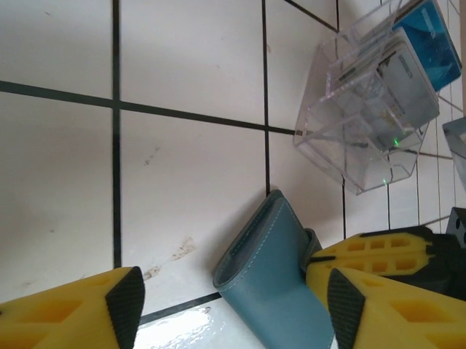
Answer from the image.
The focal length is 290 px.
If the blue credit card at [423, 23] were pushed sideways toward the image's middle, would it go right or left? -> left
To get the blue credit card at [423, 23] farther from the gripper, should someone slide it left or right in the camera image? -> right
